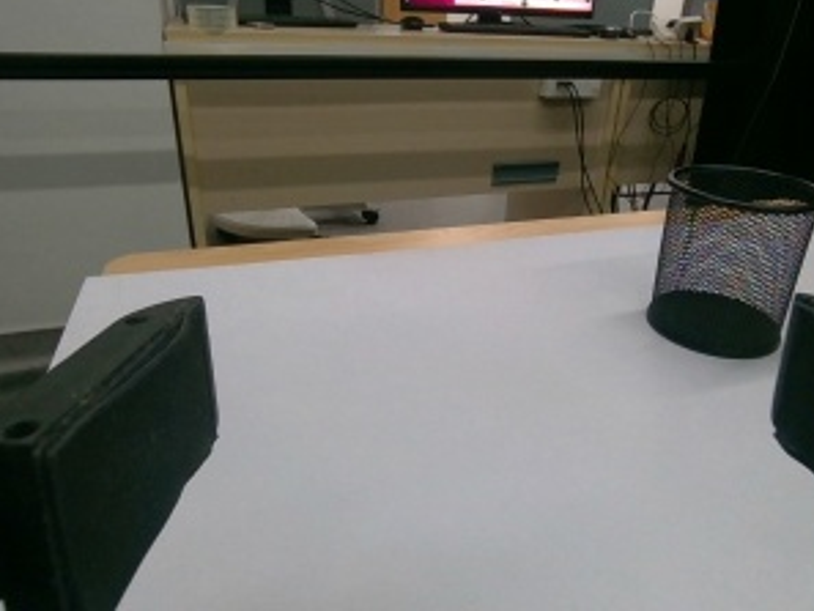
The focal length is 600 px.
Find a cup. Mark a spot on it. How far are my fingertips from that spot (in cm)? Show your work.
Where the fingertips would meet: at (479, 321), depth ≈ 11.4 cm
Cup: at (744, 209), depth ≈ 32.3 cm
Forward = object depth − fingertip depth = 32.3 − 11.4 = 20.9 cm
Right of the fingertips ≈ 16.2 cm
Down from the fingertips ≈ -4.7 cm
Distance = √(forward² + right² + down²) = √(20.9² + 16.2² + (-4.7)²) = 26.9 cm
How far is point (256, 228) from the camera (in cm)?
200.8
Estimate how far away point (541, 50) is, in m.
1.550
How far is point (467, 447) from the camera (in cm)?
27.7
